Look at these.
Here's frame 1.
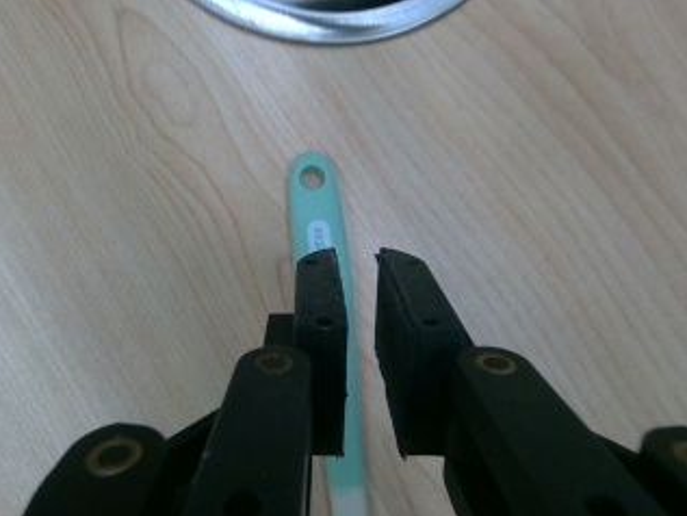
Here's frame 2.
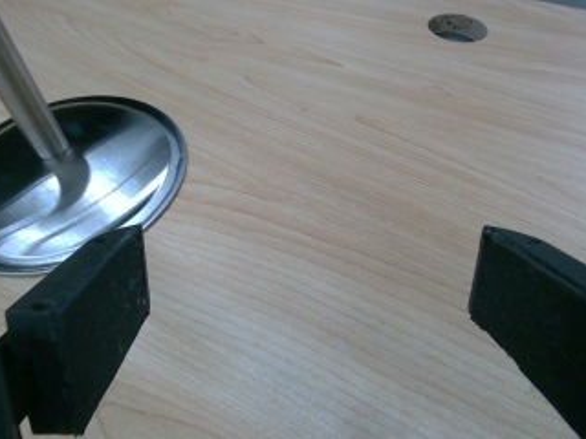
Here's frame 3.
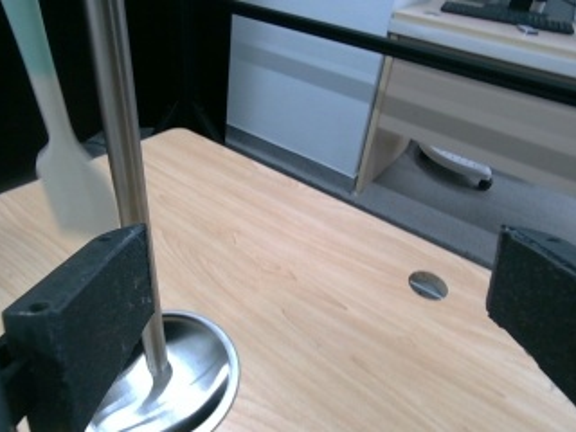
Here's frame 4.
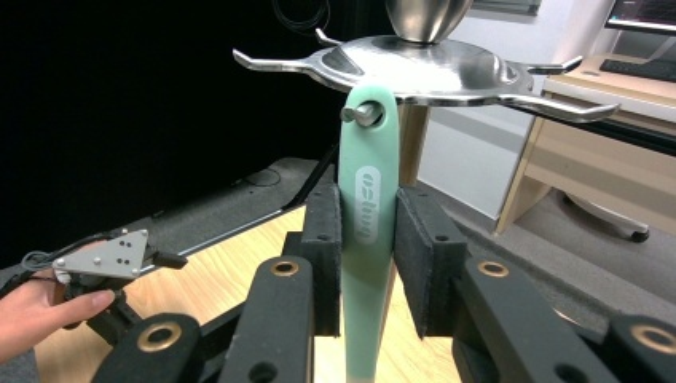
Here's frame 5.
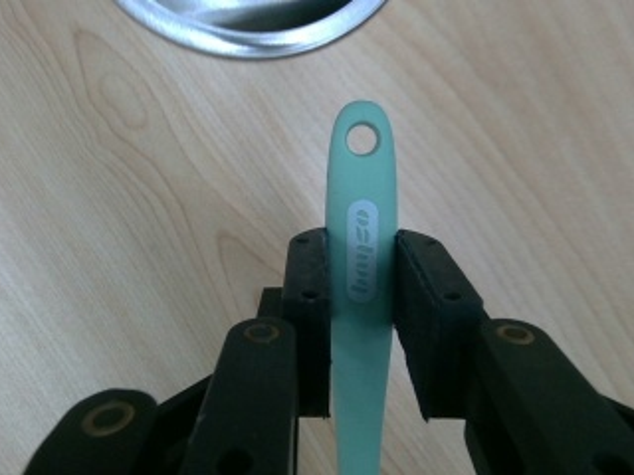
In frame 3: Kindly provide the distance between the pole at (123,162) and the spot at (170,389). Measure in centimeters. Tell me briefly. Best guess: 22.7 cm.
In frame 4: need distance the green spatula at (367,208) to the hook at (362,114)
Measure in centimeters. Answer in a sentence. I get 2.8 cm.
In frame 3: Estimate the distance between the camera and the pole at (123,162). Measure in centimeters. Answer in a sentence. The camera is 22.0 cm from the pole at (123,162).
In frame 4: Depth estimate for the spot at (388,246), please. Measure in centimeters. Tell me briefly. Estimated at 10.9 cm.
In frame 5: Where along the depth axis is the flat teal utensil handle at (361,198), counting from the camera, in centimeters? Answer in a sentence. The flat teal utensil handle at (361,198) sits about 9.6 cm away.
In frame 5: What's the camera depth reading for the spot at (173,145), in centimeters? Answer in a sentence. Its depth is about 17.4 cm.
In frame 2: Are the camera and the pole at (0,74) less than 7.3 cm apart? no
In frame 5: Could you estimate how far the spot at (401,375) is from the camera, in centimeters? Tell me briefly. Around 18.2 cm.
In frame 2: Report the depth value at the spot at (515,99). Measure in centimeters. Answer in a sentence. The camera is 28.7 cm from the spot at (515,99).
